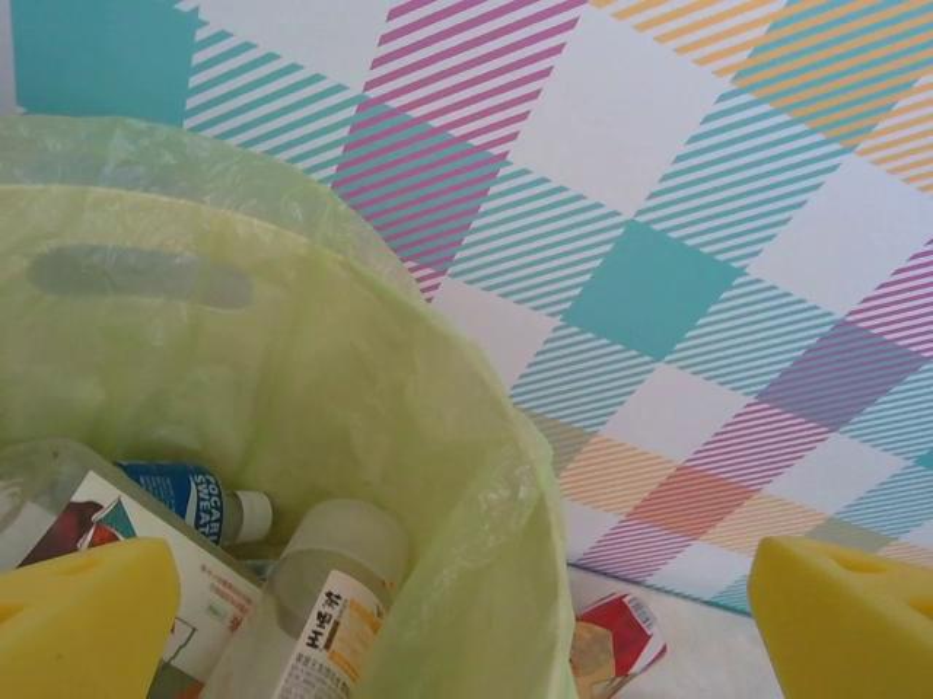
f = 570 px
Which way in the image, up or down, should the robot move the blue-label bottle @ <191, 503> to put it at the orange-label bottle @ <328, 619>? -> Down.
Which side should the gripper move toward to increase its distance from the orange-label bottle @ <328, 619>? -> Right.
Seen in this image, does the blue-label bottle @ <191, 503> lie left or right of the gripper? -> Left.
